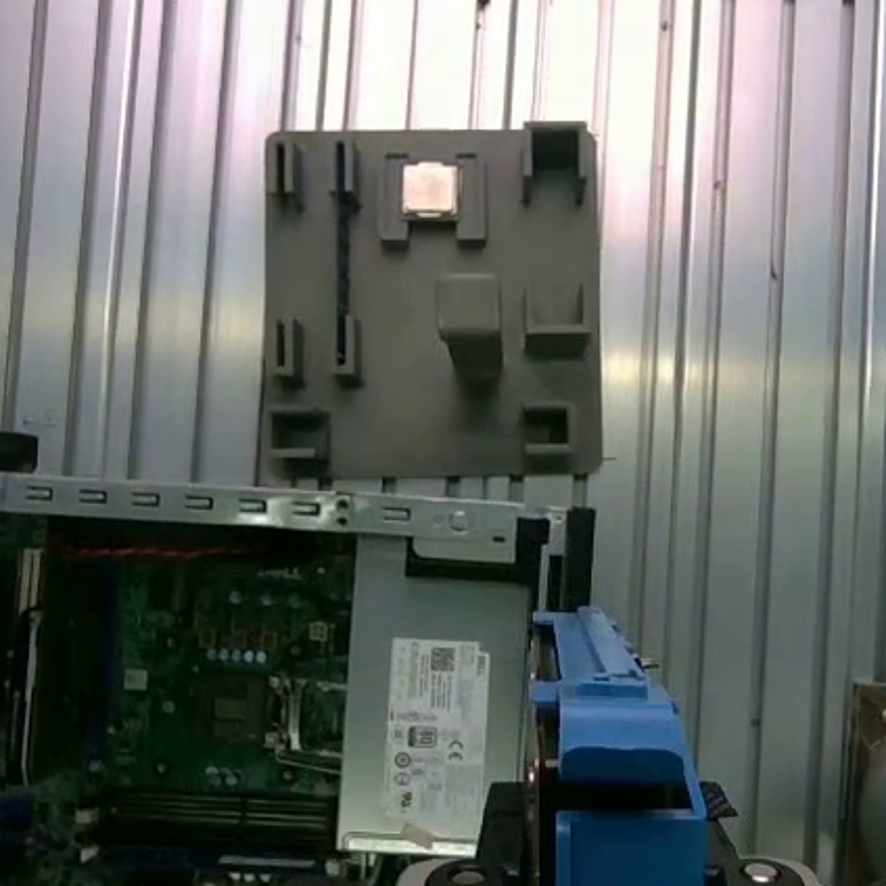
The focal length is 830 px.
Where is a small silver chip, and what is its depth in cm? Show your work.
Position in the image: (427, 182)
Edge pixels: (429, 161), (429, 216)
Size in the image = 216 - 161 = 55 px
Physical size: about 3.4 cm
Depth = focal length * physical size / size in the image = 830 * 3.4 / 55 = 51.3 cm
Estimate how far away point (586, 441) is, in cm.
52.2
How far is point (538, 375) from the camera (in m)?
0.517
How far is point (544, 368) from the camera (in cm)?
51.8
